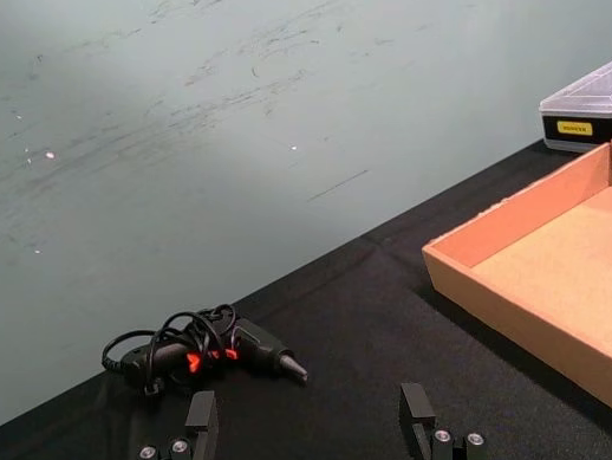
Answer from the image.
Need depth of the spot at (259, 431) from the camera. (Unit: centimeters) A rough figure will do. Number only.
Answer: 31
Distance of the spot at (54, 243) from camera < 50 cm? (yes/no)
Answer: no
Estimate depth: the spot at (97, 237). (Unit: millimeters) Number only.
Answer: 662
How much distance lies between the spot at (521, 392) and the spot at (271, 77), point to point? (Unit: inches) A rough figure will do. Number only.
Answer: 21
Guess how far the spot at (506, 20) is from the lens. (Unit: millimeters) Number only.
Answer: 774
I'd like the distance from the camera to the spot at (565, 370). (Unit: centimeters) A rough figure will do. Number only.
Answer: 26
